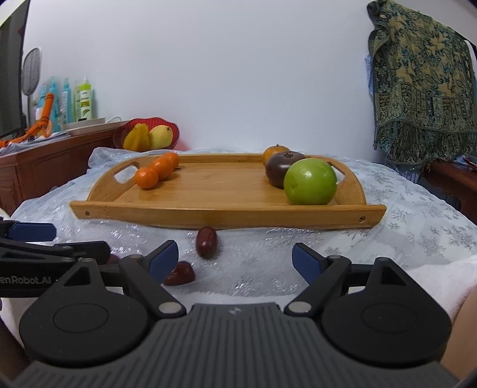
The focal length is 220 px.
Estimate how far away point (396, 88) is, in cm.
53.3
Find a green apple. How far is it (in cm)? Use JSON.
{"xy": [310, 179], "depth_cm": 21.6}
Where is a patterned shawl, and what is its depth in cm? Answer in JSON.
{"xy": [411, 123], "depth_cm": 53.6}
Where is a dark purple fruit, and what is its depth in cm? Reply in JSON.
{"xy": [279, 163], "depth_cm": 30.1}
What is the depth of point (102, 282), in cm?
6.5
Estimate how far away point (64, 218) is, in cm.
24.6
